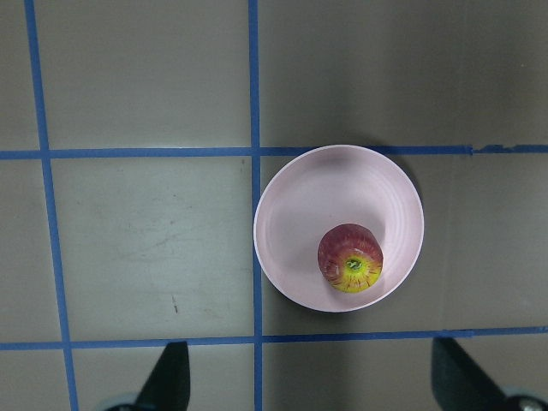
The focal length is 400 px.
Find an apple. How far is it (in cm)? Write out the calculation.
Location: (348, 250)
Opposite edges: (333, 229), (367, 287)
Size in the image = √((367 - 333)² + (287 - 229)²) = 67 px
True size ≈ 7.3 cm
Depth = focal length · true size / size in the image = 400 · 7.3 / 67 = 43.6 cm
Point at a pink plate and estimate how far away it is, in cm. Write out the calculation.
Location: (334, 186)
Opposite edges: (253, 228), (423, 228)
Size in the image = 423 - 253 = 170 px
True size ≈ 20.0 cm
Depth = focal length · true size / size in the image = 400 · 20.0 / 170 = 47.1 cm
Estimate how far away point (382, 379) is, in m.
0.533
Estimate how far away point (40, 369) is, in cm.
50.7
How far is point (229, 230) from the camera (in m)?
0.483
